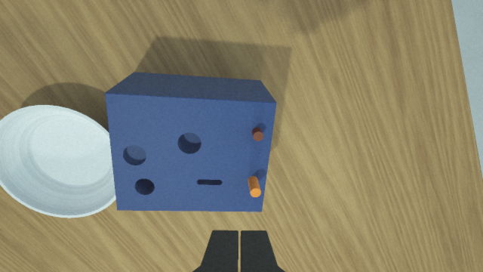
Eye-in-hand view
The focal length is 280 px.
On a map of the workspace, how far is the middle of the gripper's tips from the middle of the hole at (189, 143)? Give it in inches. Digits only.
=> 1.1
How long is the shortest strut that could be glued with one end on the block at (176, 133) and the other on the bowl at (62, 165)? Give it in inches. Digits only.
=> 0.2
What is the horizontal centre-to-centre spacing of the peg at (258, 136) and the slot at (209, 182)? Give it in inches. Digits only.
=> 2.2
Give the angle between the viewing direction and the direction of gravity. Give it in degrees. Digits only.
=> 24
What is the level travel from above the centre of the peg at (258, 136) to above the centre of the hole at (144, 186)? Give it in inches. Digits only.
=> 3.8
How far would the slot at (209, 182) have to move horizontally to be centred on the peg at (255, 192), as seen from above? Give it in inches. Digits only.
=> 1.4
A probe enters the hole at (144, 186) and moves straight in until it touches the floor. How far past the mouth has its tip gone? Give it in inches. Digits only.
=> 0.6
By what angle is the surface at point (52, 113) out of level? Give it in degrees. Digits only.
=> 52
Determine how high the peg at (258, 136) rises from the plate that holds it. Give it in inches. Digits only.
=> 0.3
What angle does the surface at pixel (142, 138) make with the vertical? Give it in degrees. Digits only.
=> 90
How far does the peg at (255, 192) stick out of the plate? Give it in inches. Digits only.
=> 0.7
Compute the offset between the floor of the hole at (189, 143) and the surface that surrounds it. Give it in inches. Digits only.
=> 0.4
